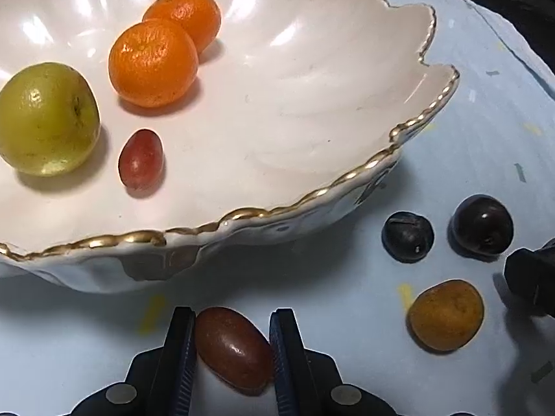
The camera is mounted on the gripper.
1. Ignore everything else; how wide is the small red tomato?
0.018 meters
2. Checking: how far is the small red tomato from my camera right now?
A. 0.154 meters B. 0.080 meters
A
3. Which one is farther, camera-wise: the white scalloped bowl or the green fruit located at [44, 122]?
A. the green fruit B. the white scalloped bowl
B
4. What's the as-the-crow-flies distance from the small red tomato located at [141, 160] to the white scalloped bowl located at [303, 104]?
A. 0.179 meters B. 0.090 meters C. 0.353 meters D. 0.046 meters
B
